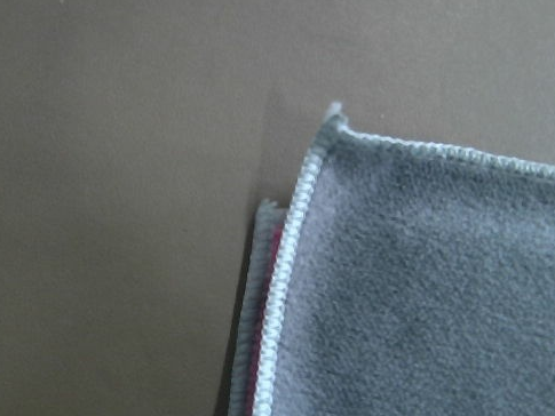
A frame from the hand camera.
Judging by eye, the spot at pixel (522, 152) is 183 millimetres from the camera.
Judging by eye, the spot at pixel (104, 44) is 164 millimetres from the camera.
Judging by eye, the spot at pixel (494, 320) is 174 millimetres from the camera.
Judging by eye, the spot at pixel (18, 278) is 150 millimetres from the camera.
Judging by eye, the spot at pixel (465, 21) is 187 millimetres from the camera.
Judging by eye, the spot at pixel (402, 225) is 173 millimetres from the camera.
Seen from the camera, the spot at pixel (489, 369) lies at a depth of 170 millimetres.
